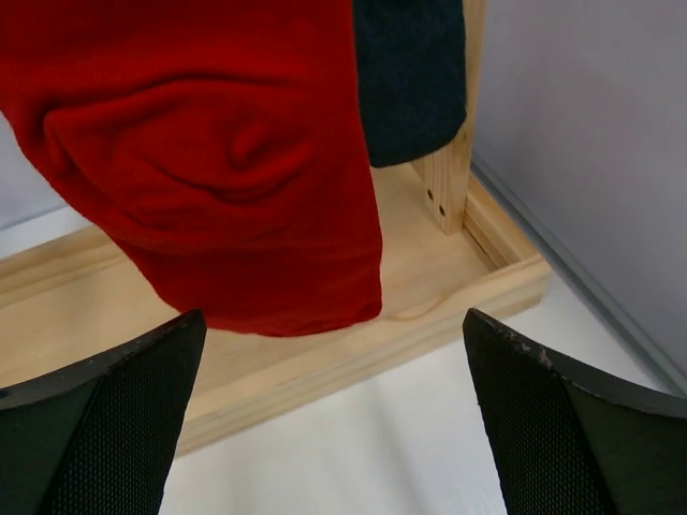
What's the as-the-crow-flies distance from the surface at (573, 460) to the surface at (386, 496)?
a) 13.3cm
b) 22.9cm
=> b)
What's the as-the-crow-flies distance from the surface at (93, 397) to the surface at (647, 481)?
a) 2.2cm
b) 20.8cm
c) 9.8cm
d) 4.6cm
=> c)
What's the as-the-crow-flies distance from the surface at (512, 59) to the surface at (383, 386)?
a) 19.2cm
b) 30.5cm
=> b)
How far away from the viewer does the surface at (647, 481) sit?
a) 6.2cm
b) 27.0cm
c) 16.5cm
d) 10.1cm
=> a)
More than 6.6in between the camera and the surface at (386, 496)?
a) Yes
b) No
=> a)
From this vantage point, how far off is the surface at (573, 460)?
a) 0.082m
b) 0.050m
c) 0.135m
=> a)
